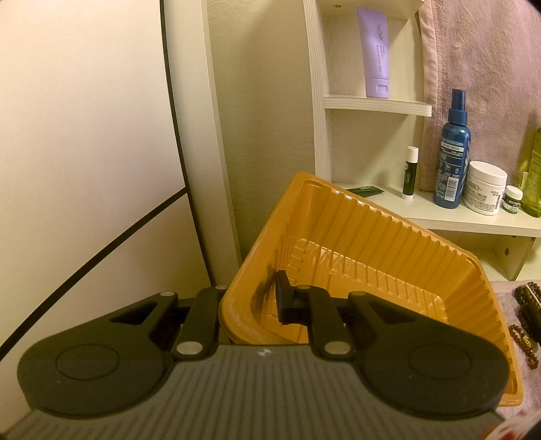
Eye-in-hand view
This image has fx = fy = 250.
distance between pixel (359, 163) and the orange tray at (389, 237): 5.5 inches
the orange tray at (389, 237) z-depth: 10.3 inches
point-to-point distance pixel (200, 214)–pixel (302, 236): 9.2 inches
measured depth of pixel (241, 54): 13.0 inches
distance to pixel (200, 214) minus distance to pixel (359, 163): 3.6 inches
pixel (302, 236) observed depth: 11.0 inches
more remote of pixel (415, 112) and pixel (325, 93): pixel (325, 93)
pixel (395, 154) distance from lens: 13.0 inches
